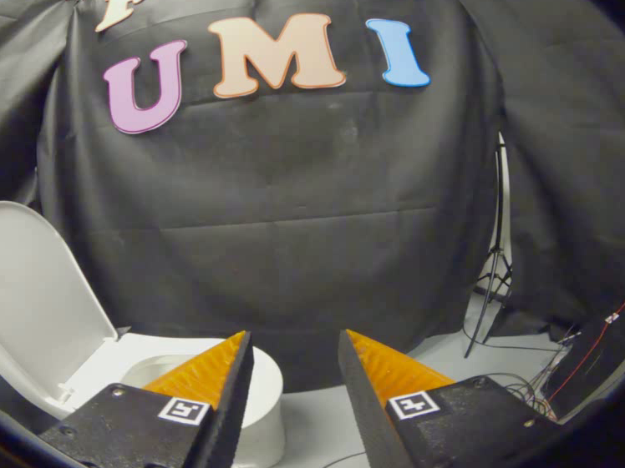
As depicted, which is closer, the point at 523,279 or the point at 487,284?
the point at 523,279

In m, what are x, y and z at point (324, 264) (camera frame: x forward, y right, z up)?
(0.643, 0.029, -0.083)

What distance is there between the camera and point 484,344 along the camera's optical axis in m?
0.74

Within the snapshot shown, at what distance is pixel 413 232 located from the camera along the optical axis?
0.66 m

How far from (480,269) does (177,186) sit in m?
0.97

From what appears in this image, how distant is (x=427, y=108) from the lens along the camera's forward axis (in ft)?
1.99

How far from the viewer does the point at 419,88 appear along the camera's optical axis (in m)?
0.60

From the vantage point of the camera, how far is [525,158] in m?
0.63

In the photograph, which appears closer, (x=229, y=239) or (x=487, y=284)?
(x=229, y=239)

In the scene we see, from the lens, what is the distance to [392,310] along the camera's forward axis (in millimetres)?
705

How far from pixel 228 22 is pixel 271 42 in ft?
0.61

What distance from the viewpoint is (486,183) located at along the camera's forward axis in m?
0.70

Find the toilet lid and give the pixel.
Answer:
(33,295)

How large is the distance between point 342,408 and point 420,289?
0.43 m

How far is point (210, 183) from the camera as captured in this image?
59.1 cm

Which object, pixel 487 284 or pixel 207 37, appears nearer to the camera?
pixel 207 37

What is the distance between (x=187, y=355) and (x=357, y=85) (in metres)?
0.88

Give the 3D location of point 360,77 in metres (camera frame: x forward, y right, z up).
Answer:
(0.583, 0.133, 0.468)
